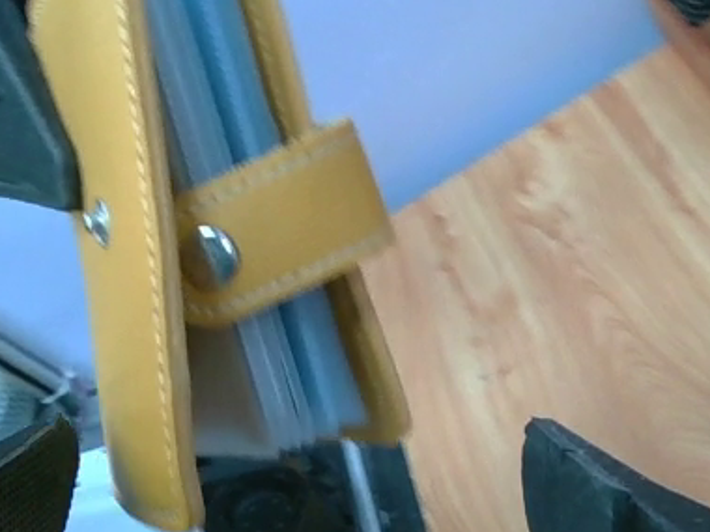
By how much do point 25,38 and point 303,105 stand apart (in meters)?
0.077

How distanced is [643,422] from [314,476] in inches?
9.44

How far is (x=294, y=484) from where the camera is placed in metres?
0.460

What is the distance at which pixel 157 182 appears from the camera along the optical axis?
12.2 cm

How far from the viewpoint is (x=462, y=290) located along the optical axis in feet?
2.076

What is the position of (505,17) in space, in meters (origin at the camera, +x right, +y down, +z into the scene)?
(0.120, -0.197, 0.664)

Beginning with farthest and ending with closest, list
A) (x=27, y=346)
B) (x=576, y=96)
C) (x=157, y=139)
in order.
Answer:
(x=27, y=346) → (x=576, y=96) → (x=157, y=139)

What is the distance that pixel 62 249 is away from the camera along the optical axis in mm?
723

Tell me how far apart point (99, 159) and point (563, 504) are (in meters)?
0.098

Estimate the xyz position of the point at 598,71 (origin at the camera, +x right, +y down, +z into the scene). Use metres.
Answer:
(0.208, -0.165, 0.710)

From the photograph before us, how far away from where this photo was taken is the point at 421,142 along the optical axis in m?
0.725

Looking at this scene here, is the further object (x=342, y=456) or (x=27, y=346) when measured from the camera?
(x=27, y=346)

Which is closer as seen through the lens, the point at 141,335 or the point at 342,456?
the point at 141,335

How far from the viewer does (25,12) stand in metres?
0.184

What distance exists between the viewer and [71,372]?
0.821 m

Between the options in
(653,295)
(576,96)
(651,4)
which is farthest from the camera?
(576,96)

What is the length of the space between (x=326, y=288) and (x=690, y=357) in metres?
0.415

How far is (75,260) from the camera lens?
73.4cm

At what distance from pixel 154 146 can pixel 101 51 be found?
0.023 metres

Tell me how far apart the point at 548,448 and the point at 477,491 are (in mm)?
409

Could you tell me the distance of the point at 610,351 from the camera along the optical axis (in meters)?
0.527

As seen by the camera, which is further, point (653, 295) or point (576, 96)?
point (576, 96)

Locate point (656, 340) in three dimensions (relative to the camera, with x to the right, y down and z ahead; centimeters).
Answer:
(19.2, 4.8, 51.4)
